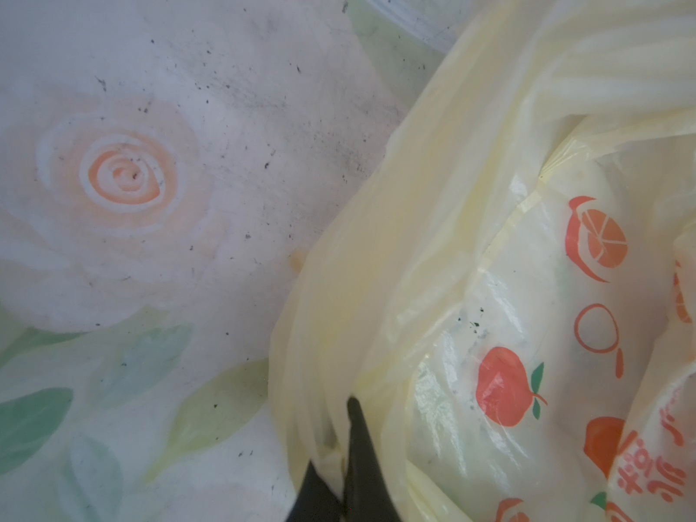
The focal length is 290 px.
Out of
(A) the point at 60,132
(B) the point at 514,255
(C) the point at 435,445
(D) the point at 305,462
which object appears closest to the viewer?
(D) the point at 305,462

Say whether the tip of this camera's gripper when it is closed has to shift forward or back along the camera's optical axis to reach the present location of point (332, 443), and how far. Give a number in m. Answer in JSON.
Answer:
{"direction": "back", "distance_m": 0.020}

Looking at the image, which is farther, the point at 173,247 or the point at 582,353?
the point at 582,353

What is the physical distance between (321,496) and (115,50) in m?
0.178

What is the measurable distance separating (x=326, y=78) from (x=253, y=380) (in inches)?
6.10

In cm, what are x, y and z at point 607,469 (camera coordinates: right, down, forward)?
(15.7, 11.8, 18.4)

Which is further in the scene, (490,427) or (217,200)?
(490,427)

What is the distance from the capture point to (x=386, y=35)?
18.1 centimetres

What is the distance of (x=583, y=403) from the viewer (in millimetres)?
204

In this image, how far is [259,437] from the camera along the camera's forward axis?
137 millimetres

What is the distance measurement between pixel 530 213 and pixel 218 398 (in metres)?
0.221

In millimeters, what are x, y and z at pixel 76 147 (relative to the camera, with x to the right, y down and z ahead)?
(-113, -44, 119)

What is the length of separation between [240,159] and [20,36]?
0.309 ft

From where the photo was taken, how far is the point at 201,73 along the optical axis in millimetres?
140

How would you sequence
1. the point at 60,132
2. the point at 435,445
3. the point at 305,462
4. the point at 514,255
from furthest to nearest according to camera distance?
1. the point at 514,255
2. the point at 435,445
3. the point at 60,132
4. the point at 305,462

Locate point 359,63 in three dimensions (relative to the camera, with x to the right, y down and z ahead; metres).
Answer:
(0.007, -0.111, 0.173)

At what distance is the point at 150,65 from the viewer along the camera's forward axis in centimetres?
13.2

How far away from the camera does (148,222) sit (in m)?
0.127

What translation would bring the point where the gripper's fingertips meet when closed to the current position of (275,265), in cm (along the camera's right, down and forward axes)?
(-3.4, -4.6, 5.0)

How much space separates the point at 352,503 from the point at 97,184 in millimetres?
144

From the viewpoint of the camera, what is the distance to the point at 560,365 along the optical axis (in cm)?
20.8

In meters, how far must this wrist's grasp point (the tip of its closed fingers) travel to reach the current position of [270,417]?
0.060

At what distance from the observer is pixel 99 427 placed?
4.58 inches

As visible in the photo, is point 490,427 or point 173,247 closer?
point 173,247

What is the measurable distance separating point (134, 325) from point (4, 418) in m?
0.048

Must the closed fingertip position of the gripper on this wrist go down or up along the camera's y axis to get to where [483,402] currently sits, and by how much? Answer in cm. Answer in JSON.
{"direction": "down", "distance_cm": 3.3}

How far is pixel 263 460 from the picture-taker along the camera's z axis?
0.137m
